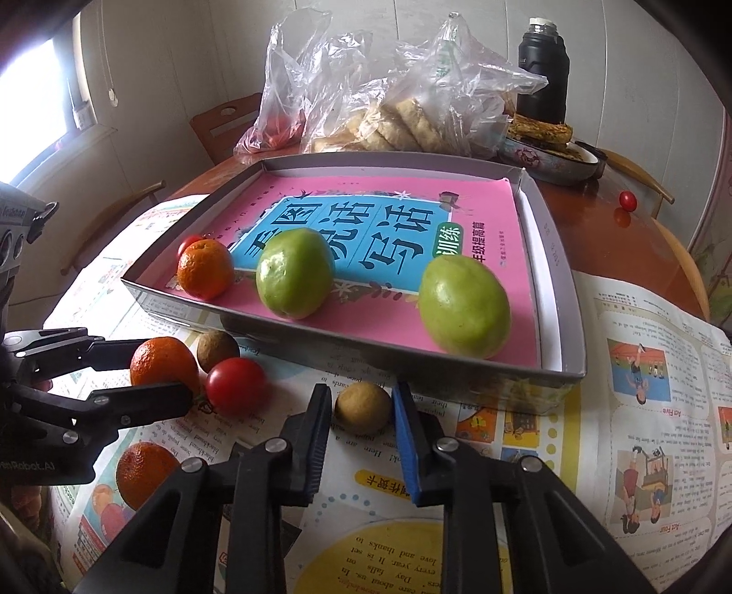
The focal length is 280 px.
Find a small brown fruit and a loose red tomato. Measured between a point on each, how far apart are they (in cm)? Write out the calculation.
Small brown fruit: at (363, 407), depth ≈ 10.8 cm
Loose red tomato: at (235, 385), depth ≈ 11.5 cm
Difference across the image ≈ 5.8 cm
Depth difference = 11.5 - 10.8 = 0.7 cm
Distance = √(difference across the image² + depth difference²) = √(5.8² + 0.7²) = 5.8 cm
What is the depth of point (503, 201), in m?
0.212
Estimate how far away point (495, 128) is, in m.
0.269
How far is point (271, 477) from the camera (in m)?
0.066
